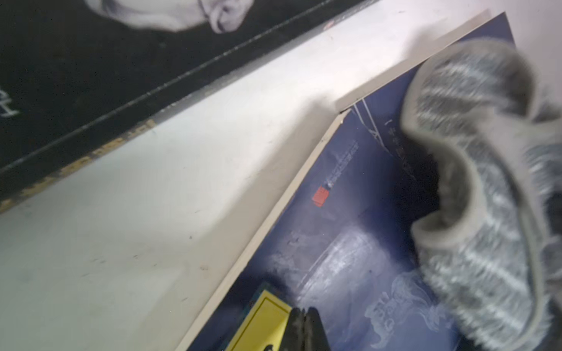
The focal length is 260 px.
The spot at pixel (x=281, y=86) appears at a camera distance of 0.115 m.
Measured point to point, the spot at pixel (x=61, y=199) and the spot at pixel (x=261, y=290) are 0.076 m apart.
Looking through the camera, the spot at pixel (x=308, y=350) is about 0.072 m away.
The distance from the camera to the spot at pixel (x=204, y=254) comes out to 0.109 m.
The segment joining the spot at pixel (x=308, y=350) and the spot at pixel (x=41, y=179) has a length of 0.095 m.
